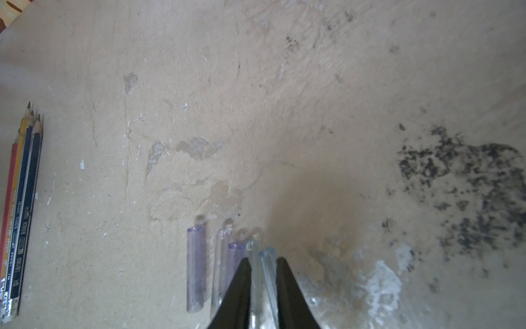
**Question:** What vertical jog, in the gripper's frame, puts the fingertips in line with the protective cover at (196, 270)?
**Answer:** The gripper's vertical error to the protective cover at (196, 270), expressed in its own frame, is 2.7 centimetres down.

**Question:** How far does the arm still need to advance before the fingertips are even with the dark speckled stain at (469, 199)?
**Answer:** The fingertips would draw level with the dark speckled stain at (469, 199) after a forward move of 0.8 centimetres.

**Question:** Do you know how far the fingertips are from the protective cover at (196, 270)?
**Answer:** Measured at the fingertips, my distance to the protective cover at (196, 270) is 5.5 centimetres.

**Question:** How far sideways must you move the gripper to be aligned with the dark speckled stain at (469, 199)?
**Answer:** The horizontal offset in the image from the tool tip to the dark speckled stain at (469, 199) is 9.7 centimetres right.

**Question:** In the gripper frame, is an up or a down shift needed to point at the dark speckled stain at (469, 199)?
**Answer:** To aim directly at the dark speckled stain at (469, 199), the end effector must shift, in its own frame, up.

